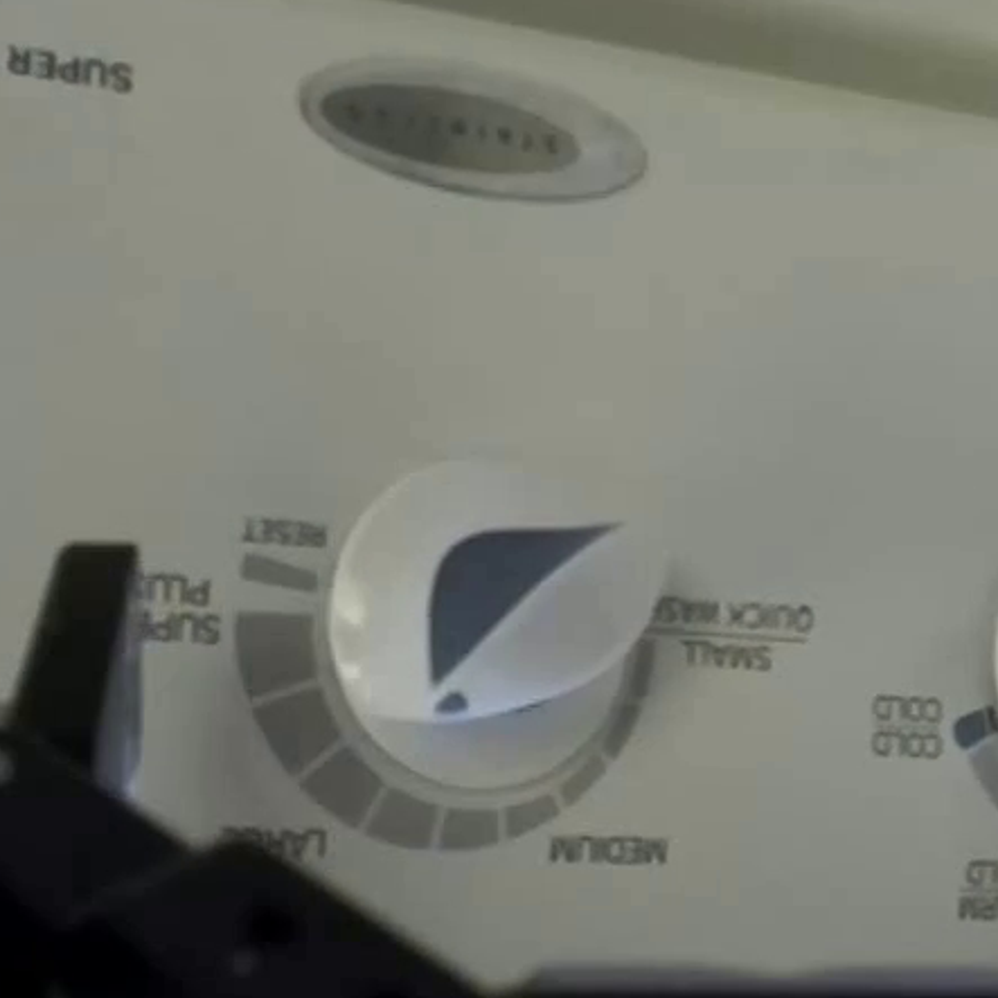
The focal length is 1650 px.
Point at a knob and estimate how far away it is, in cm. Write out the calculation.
Pixel: (496, 584)
Opposite edges: (324, 623), (661, 548)
Size in the image = √((661 − 324)² + (623 − 548)²) = 345 px
True size ≈ 3.9 cm
Distance from the camera = focal length × true size ÷ size in the image = 1650 × 3.9 ÷ 345 = 18.7 cm
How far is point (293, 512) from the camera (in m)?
0.196
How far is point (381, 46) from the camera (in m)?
0.215
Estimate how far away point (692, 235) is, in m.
0.223
